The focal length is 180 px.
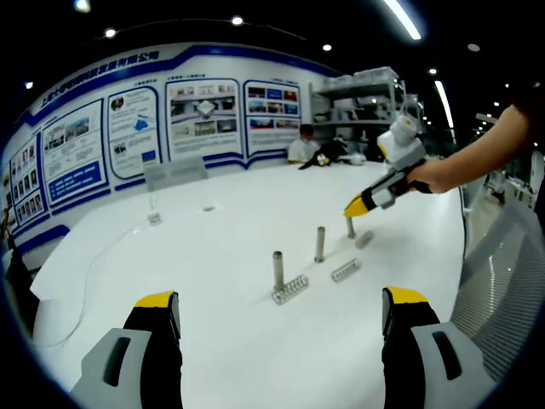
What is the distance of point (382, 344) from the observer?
123mm

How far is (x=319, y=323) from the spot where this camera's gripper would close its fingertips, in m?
0.096

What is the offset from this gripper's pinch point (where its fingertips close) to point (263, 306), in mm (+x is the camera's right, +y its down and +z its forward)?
(-21, 61, 83)

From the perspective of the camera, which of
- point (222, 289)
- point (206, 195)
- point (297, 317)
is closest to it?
point (297, 317)

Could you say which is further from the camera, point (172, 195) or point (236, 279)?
point (172, 195)

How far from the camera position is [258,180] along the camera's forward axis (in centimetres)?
88.0

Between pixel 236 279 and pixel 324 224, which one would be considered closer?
pixel 236 279

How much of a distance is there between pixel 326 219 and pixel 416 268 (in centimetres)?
24.1

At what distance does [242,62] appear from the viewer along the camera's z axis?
1841 mm

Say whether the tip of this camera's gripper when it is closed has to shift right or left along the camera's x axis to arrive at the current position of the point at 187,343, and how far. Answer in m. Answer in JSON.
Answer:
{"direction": "left", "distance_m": 0.102}

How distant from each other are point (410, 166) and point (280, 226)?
291 millimetres

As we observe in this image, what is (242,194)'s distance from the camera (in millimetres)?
655

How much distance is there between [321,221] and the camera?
409 mm

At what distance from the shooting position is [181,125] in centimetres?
174.0

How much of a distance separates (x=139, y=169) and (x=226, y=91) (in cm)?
143.6

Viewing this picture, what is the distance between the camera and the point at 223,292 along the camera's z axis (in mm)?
219

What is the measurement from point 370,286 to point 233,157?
2282 mm

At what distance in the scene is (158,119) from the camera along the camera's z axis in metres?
1.556

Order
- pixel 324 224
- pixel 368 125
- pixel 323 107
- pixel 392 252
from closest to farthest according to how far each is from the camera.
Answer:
pixel 392 252
pixel 324 224
pixel 368 125
pixel 323 107

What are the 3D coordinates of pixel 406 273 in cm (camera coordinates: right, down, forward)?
(19.9, 10.0, 21.5)

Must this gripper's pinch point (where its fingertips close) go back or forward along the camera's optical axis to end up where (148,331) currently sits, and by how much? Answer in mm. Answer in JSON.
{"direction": "back", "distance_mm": 62}

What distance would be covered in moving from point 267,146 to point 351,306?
2.499 metres

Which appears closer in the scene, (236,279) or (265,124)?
(236,279)

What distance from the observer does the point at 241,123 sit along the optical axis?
214.6 centimetres

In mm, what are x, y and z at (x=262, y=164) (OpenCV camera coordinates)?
(-215, -619, 2499)

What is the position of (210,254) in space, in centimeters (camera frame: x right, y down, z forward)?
(-12.3, 8.3, 30.7)

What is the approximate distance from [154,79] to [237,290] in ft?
7.930
